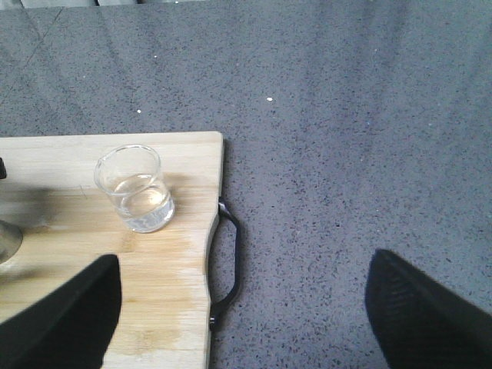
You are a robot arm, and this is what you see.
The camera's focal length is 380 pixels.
What 3D move, in the hand's own frame, puts the fingertips on the black handle at pixel column 219, row 307?
[A] right 2.0 cm, then up 11.5 cm, then forward 12.7 cm
[B] right 2.0 cm, then down 11.5 cm, then forward 12.7 cm
[C] left 2.0 cm, then down 11.5 cm, then forward 12.7 cm
[D] left 2.0 cm, then up 11.5 cm, then forward 12.7 cm
Answer: [C] left 2.0 cm, then down 11.5 cm, then forward 12.7 cm
